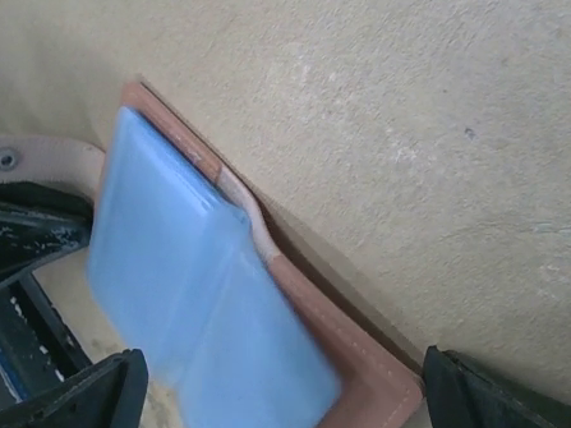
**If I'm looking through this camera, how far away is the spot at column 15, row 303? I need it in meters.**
0.350 m

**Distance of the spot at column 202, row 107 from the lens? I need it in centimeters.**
19.7 cm

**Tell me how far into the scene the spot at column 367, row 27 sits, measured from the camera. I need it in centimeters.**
14.7 cm

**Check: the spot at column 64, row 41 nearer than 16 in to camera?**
yes

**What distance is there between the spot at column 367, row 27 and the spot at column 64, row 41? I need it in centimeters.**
15.8 cm

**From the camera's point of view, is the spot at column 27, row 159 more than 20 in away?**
no

